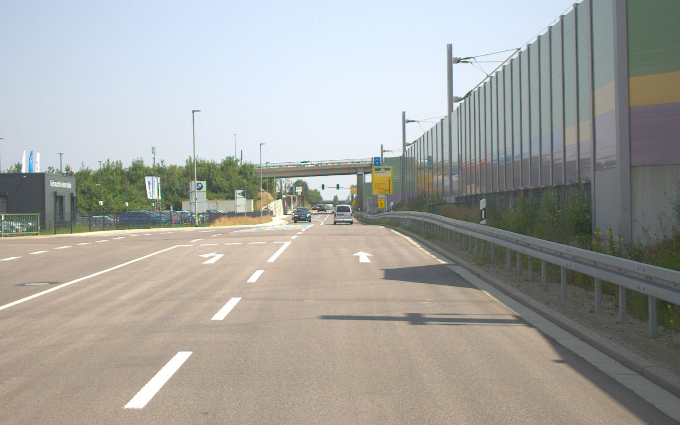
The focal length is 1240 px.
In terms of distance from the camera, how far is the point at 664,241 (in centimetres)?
2068

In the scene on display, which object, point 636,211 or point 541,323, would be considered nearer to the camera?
point 541,323

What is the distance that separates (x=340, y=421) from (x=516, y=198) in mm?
35899

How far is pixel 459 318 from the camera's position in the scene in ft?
50.6

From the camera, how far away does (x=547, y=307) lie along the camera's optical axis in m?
16.6

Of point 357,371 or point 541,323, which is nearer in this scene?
point 357,371

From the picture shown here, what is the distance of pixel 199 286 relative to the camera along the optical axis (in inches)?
799

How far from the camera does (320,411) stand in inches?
349

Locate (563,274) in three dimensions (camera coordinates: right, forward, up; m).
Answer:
(3.73, 20.71, -1.02)

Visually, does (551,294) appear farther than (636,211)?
No

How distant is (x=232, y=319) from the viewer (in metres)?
15.0

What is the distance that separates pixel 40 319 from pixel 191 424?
8.08 m

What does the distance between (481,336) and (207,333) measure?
2983 millimetres

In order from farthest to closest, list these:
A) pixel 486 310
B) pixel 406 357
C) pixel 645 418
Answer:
1. pixel 486 310
2. pixel 406 357
3. pixel 645 418

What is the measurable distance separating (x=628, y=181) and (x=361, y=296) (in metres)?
5.81

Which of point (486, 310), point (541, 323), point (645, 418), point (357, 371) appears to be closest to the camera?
point (645, 418)

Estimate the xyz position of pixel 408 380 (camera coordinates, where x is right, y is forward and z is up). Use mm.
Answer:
(571, 10382, -1395)

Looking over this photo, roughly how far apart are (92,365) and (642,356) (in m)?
5.07

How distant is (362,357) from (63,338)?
3.70m

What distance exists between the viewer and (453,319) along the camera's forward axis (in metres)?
15.5

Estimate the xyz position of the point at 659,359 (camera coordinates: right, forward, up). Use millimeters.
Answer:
(2929, 11407, -1337)

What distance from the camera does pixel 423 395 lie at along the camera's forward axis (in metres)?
9.42

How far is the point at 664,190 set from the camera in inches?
813
